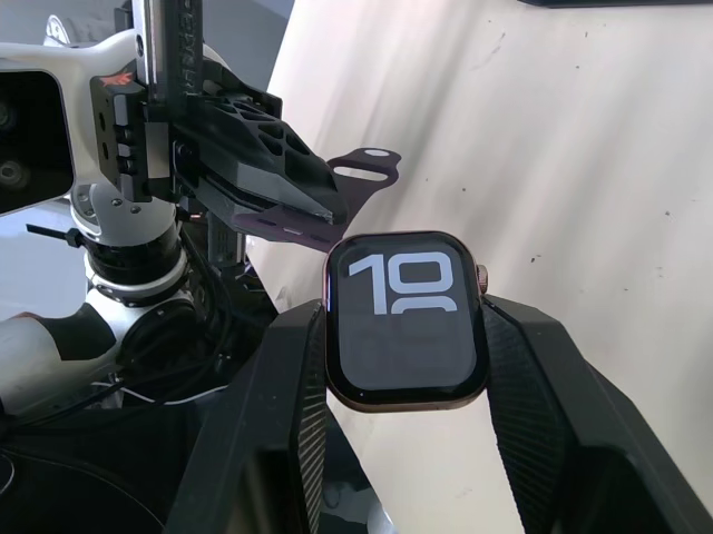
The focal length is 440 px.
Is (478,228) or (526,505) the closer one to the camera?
(526,505)

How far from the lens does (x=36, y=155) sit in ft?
0.46

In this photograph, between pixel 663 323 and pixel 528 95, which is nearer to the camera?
pixel 663 323

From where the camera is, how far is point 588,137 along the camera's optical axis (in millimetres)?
173

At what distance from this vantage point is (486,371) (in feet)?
0.29

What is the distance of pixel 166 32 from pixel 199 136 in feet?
0.10

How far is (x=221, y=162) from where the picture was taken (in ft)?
0.41

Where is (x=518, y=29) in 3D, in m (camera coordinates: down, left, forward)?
(-0.121, -0.083, 0.221)

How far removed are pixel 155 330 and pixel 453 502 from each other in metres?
0.25

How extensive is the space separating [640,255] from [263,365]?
136 mm

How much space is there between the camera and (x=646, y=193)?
5.88 inches

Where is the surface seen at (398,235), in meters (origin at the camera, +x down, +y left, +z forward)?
(-0.007, -0.010, 0.105)

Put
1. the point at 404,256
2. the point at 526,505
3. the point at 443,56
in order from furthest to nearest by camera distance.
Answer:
the point at 443,56
the point at 404,256
the point at 526,505

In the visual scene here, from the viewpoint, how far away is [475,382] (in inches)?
3.46

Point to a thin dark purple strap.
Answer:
(359, 169)

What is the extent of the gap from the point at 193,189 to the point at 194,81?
34 millimetres

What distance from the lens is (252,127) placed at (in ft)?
0.40

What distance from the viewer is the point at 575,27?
0.624ft
